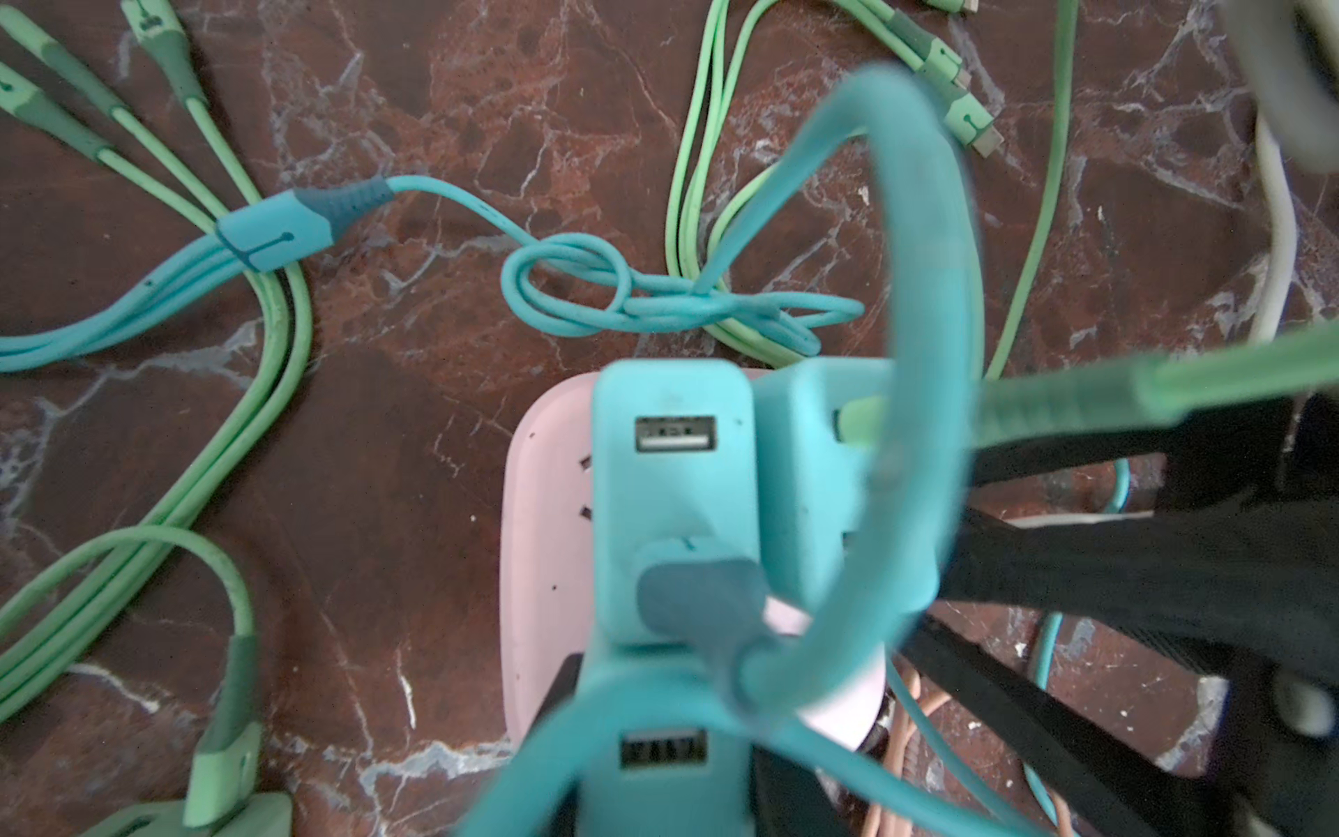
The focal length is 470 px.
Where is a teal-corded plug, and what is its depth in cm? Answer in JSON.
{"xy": [639, 443], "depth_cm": 7.1}
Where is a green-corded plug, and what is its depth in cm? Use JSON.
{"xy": [160, 33], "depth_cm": 12.9}
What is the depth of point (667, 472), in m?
0.071
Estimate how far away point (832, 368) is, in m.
0.077
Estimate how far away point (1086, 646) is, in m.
0.166
